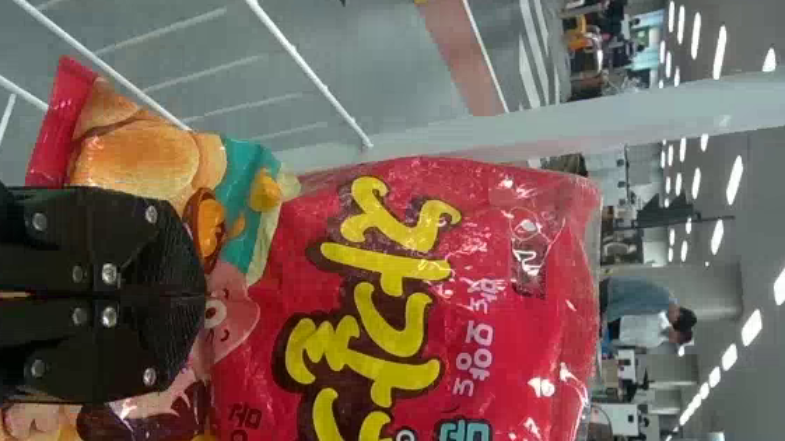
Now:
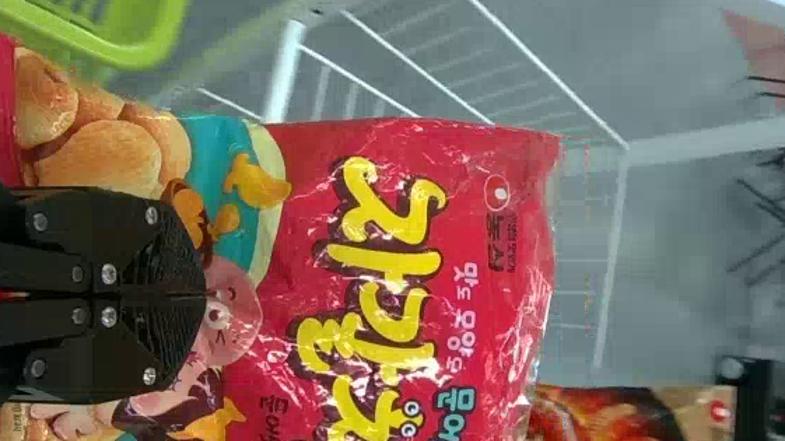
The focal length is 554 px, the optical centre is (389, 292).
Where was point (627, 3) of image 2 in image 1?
[384, 76]
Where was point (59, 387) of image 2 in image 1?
on the gripper
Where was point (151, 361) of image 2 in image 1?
on the gripper
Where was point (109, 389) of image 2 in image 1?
on the gripper
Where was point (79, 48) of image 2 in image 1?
out of view
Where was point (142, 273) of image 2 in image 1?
on the gripper
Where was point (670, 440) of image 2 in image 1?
out of view
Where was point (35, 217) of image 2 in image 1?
on the gripper
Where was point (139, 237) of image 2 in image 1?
on the gripper
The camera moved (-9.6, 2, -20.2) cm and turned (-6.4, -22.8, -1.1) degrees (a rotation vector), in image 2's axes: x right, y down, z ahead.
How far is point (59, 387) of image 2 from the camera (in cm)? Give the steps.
In image 1: it moves with the camera, so can't triangulate
Estimated depth ≈ 11.5 cm
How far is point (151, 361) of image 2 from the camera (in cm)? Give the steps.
In image 1: it moves with the camera, so can't triangulate
Estimated depth ≈ 14.2 cm
